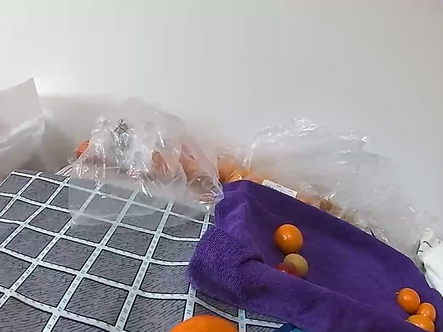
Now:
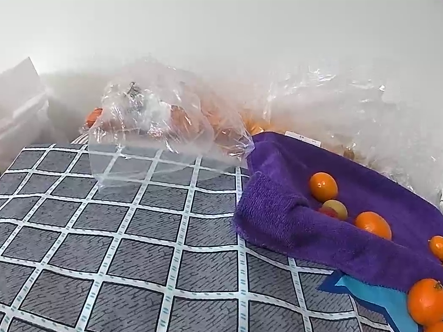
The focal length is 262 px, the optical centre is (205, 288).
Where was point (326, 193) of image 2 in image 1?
[291, 246]
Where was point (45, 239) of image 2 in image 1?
[16, 267]
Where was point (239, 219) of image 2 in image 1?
[192, 270]
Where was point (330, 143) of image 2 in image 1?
[306, 193]
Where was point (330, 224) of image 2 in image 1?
[280, 280]
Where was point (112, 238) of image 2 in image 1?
[75, 276]
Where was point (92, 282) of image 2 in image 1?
[50, 315]
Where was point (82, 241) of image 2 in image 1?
[48, 274]
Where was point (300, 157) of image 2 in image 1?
[270, 208]
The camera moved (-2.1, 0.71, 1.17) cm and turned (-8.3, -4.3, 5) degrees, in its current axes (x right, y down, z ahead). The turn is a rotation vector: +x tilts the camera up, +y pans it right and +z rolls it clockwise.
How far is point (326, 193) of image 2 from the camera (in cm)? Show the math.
Same point in image 1: (291, 246)
Lens distortion: too large to triangulate
Depth ≈ 23.7 cm
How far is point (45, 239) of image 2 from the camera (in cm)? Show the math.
Same point in image 1: (16, 267)
Lens distortion: too large to triangulate
Depth ≈ 16.0 cm
